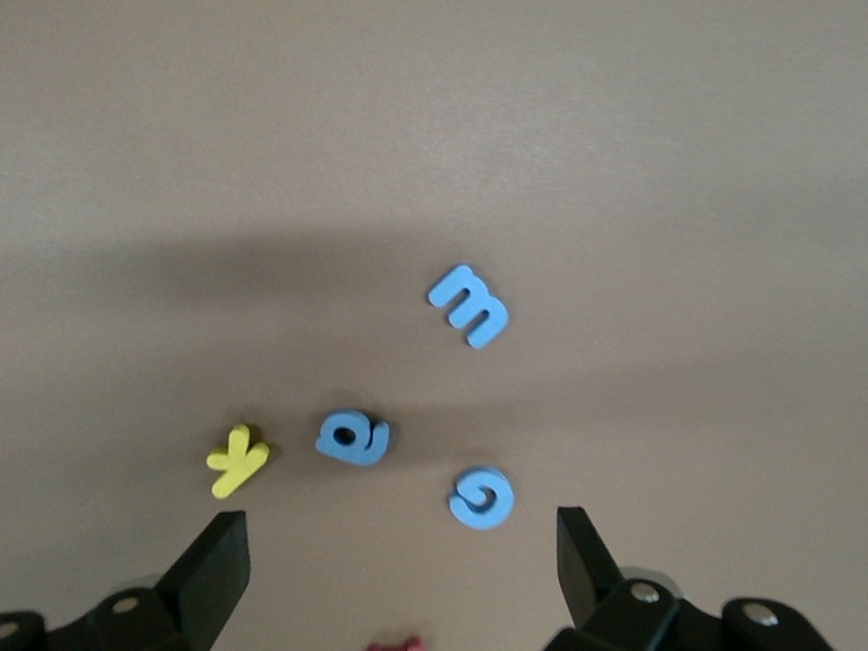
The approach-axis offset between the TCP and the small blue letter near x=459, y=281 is 8.6 centimeters.
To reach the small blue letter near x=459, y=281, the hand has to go right.
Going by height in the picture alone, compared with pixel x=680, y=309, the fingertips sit lower.
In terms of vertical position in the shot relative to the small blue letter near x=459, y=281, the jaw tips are further down.
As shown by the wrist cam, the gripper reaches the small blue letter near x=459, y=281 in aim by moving up.
